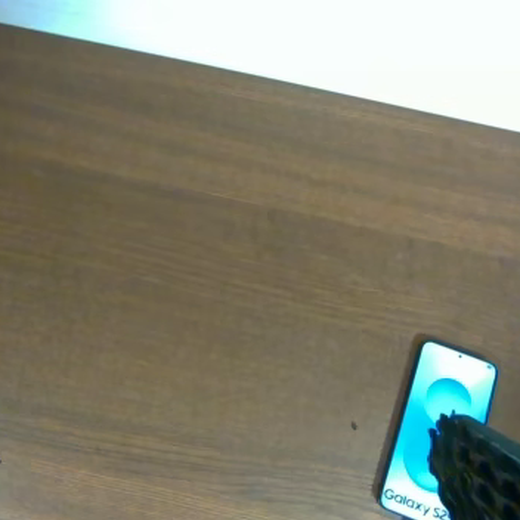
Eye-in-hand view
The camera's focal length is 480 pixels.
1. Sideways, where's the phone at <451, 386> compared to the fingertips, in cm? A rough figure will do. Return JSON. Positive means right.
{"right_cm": 22}
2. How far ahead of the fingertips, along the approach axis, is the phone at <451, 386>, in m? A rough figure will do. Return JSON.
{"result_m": 0.28}
